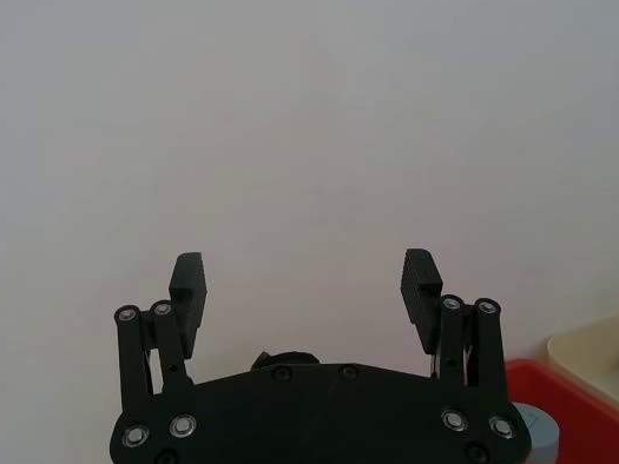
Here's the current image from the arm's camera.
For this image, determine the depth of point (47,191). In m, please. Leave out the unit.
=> 0.30
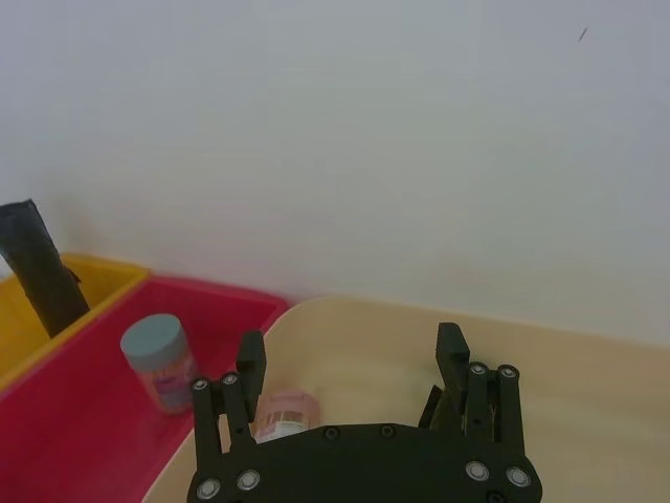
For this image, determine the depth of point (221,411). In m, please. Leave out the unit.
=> 0.15
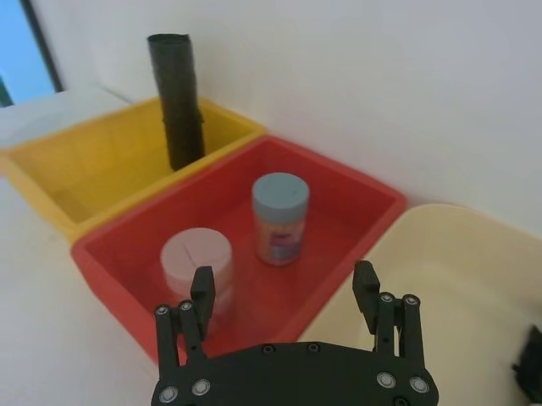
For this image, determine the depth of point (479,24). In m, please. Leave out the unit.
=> 0.23
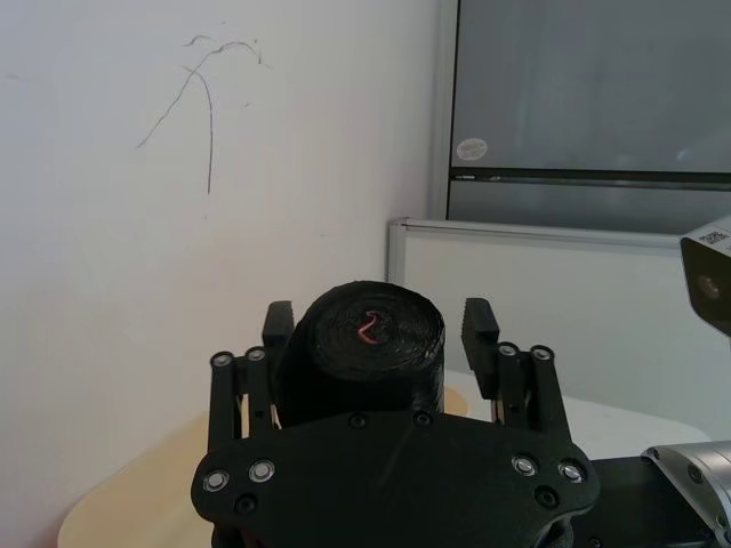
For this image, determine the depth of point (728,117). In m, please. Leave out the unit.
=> 0.82
